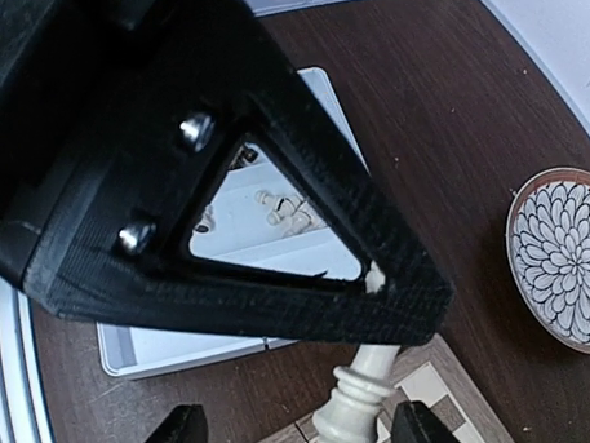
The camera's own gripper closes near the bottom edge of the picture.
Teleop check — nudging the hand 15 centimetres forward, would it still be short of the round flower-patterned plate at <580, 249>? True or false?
true
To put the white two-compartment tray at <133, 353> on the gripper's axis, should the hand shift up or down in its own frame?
down
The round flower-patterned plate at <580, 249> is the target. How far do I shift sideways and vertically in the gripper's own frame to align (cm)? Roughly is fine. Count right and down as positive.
[+31, +13]
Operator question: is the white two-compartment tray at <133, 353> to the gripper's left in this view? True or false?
true
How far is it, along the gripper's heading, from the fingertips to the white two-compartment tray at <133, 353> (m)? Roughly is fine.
0.20
